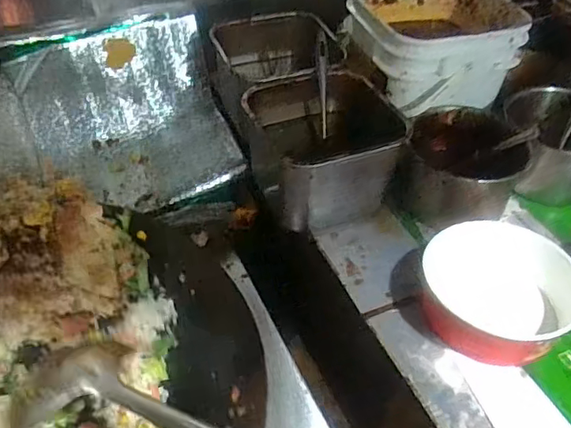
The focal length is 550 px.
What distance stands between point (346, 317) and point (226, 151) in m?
0.33

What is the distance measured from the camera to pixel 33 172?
532 mm

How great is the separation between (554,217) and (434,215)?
200 millimetres

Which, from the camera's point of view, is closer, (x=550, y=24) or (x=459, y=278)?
(x=459, y=278)

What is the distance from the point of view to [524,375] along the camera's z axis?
0.56 metres

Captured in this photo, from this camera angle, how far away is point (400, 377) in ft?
1.86

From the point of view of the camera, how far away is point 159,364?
1.875 feet

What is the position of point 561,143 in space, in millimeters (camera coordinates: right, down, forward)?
(380, -98, 770)

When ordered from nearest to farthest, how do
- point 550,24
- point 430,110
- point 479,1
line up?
1. point 430,110
2. point 479,1
3. point 550,24

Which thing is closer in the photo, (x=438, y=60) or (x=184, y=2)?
(x=438, y=60)

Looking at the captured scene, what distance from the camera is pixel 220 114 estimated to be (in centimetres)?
91.9

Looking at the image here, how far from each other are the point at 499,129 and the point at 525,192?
0.11 meters

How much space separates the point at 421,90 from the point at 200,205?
1.134 ft

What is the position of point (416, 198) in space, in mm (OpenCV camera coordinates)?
(165, -19, 699)

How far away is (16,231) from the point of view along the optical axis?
1.653ft

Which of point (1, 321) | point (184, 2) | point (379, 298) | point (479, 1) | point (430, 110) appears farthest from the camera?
point (184, 2)

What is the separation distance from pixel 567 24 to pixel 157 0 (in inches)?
30.18

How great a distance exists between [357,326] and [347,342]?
0.03 m

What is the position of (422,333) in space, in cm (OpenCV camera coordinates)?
(14.8, 13.0, 59.9)

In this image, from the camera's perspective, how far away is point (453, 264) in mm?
745

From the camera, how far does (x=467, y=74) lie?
0.72 m

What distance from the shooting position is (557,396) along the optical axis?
0.55 m

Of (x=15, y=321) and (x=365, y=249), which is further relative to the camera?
(x=365, y=249)
